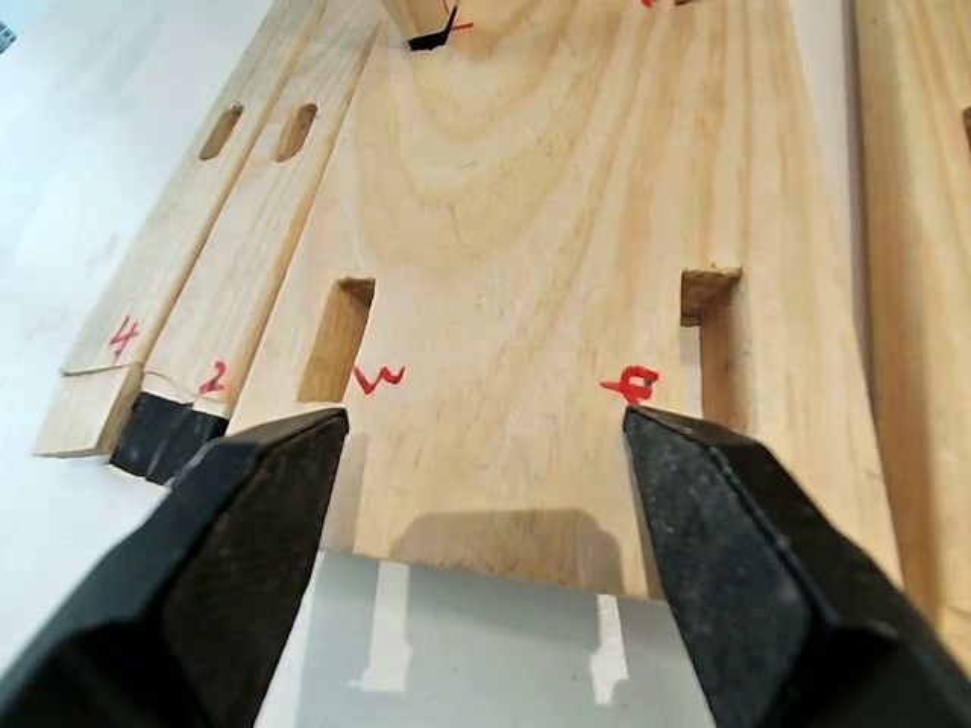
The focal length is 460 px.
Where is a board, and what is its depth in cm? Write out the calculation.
Position in the image: (568, 185)
Edge pixels: (278, 297), (848, 297)
Span in the image = 848 − 278 = 570 px
Actual span ≈ 14.9 cm
Distance = focal length × actual span ÷ span in the image = 460 × 14.9 ÷ 570 = 12.0 cm
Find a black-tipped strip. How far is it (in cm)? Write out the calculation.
Position in the image: (167, 433)
Edge pixels: (152, 481), (186, 403)
Span in the image = √((186 − 152)² + (481 − 403)²) = 85 px
Actual span ≈ 2.4 cm
Distance = focal length × actual span ÷ span in the image = 460 × 2.4 ÷ 85 = 13.0 cm
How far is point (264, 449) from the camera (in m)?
0.070
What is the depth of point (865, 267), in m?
0.121
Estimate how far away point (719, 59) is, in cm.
13.3
